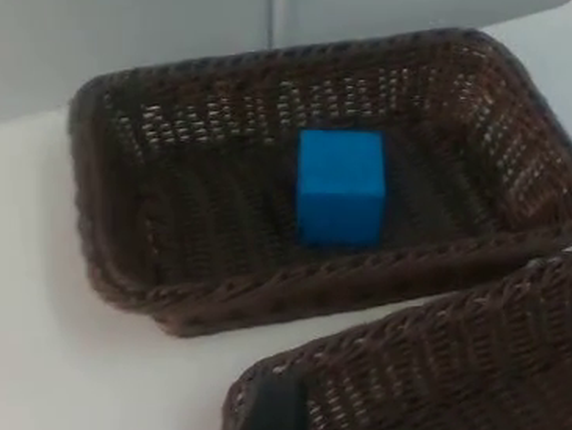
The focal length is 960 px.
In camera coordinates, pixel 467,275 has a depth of 53.7 centimetres.
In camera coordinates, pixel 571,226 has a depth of 53.5 centimetres.
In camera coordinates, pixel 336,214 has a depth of 56.0 centimetres.
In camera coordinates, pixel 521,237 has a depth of 53.0 centimetres.
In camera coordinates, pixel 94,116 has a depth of 59.0 centimetres.
